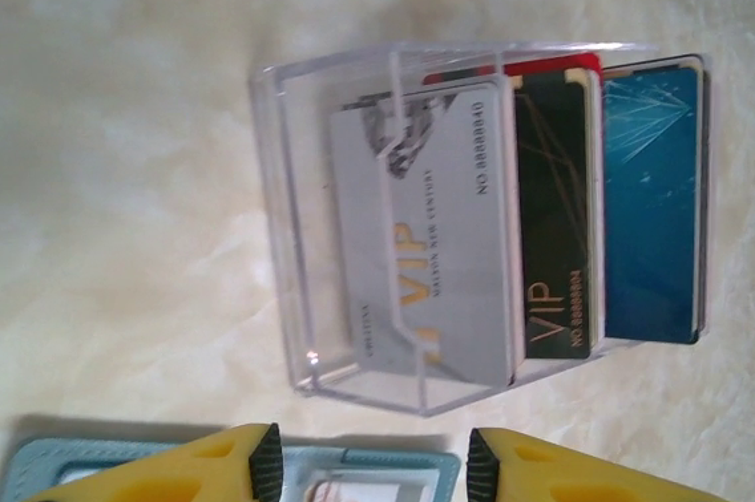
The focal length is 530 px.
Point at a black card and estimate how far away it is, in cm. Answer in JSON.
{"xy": [553, 100], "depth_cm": 15.1}
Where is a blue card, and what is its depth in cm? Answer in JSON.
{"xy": [653, 97], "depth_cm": 15.6}
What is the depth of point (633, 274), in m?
0.17
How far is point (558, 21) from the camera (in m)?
0.24
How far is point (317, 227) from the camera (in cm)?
17.5
